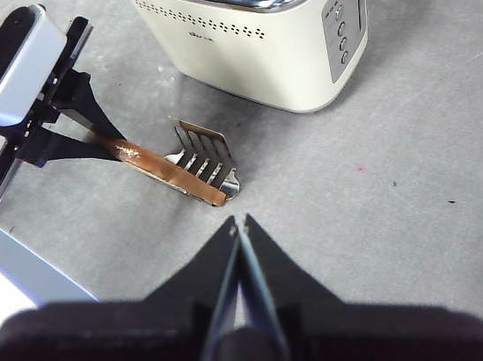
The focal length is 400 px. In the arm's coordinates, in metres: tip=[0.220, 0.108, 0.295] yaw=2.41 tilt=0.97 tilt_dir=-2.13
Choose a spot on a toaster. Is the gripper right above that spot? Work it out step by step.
Toaster: pixel (261, 18)
Where the gripper would land: (316, 351)
Offset right in the picture ~ -0.009 m
Offset up in the picture ~ 0.236 m
Picture right, in the arm's axes = (cos(yaw), sin(yaw)) = (cos(2.41), sin(2.41)) = (-0.744, 0.668)
Picture up, in the arm's axes = (-sin(yaw), cos(yaw)) = (-0.668, -0.744)
Move = offset right * picture right + offset up * picture up = -0.009 * (-0.744, 0.668) + 0.236 * (-0.668, -0.744) = (-0.151, -0.182) m
New position = tip + move = (0.220, 0.108) + (-0.151, -0.182) = (0.069, -0.074) m
Length of the move = sqrt((-0.151)**2 + (-0.182)**2) = 0.236 m
Lined up (within 0.02 m)? 0.236 >= 0.02, so no
